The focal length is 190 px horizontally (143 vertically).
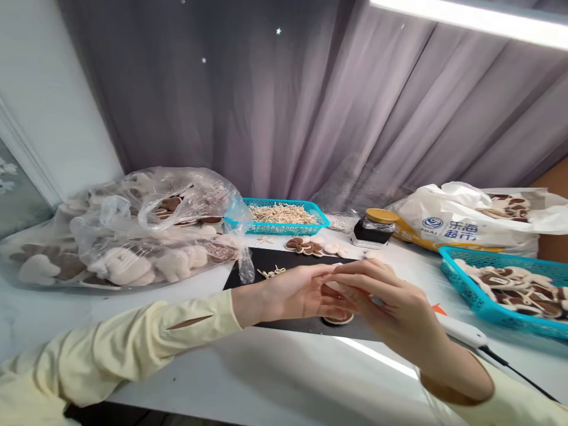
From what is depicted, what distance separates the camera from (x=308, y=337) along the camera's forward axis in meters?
0.26

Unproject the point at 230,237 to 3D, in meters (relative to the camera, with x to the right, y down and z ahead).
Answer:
(-0.118, 0.072, 0.406)

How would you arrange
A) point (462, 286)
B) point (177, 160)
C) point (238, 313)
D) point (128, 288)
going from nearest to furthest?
1. point (238, 313)
2. point (128, 288)
3. point (462, 286)
4. point (177, 160)

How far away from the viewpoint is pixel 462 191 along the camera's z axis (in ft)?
1.37

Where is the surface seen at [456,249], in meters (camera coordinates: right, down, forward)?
(0.400, 0.115, 0.472)

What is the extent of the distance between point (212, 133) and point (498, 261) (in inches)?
33.86

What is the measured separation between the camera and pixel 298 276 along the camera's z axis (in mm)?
218

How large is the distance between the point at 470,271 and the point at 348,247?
23.4 cm

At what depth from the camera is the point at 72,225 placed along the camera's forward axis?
0.33 metres

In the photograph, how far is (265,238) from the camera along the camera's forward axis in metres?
0.49

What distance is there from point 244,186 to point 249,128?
0.23 m

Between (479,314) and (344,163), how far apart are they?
0.51 m

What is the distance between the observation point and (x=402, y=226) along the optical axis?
0.55 metres

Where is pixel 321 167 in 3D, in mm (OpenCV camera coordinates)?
(116, -188, 608)

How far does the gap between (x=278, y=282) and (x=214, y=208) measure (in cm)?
32.3

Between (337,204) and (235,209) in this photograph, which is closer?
(235,209)

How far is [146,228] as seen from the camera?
30.7cm

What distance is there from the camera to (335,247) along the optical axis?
47.9cm

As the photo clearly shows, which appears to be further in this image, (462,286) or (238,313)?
(462,286)

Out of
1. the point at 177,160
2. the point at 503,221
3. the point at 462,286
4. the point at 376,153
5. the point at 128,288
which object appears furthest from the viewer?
the point at 177,160

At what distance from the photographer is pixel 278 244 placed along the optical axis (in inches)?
19.07

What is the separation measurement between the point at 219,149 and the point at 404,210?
1.959 ft

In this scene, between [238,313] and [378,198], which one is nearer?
[238,313]
